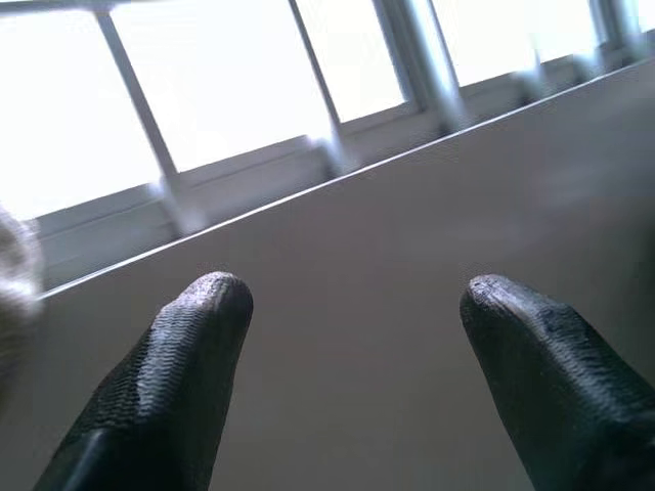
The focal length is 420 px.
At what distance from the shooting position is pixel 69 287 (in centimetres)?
23.1

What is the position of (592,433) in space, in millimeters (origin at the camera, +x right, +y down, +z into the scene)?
(37, 27, 58)

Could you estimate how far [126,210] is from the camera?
337 mm

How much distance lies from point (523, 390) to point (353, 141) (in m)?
0.394

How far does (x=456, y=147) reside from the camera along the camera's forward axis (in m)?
0.396

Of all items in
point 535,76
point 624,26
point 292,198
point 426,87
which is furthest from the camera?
point 624,26

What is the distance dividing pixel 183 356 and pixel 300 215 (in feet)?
0.826

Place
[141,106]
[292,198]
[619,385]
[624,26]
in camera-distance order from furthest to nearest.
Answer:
[624,26], [141,106], [292,198], [619,385]

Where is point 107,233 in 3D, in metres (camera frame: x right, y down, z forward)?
(-0.176, -0.009, 0.327)

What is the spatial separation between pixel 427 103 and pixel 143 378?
1.641 feet

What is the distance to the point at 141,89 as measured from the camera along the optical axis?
36.7 cm

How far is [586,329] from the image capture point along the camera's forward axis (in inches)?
2.71

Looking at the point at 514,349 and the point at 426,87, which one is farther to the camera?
the point at 426,87

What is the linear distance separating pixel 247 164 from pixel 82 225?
147mm

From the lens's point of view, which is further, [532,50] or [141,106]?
[532,50]

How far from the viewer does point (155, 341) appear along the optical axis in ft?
0.222

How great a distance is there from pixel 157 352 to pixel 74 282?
0.696 ft

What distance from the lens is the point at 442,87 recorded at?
1.687 ft

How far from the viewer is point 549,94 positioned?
23.68 inches

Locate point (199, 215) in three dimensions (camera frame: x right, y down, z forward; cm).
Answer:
(-11.4, -2.5, 36.1)

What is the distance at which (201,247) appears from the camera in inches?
11.02

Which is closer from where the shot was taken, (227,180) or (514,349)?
(514,349)

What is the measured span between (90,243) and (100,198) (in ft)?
0.124
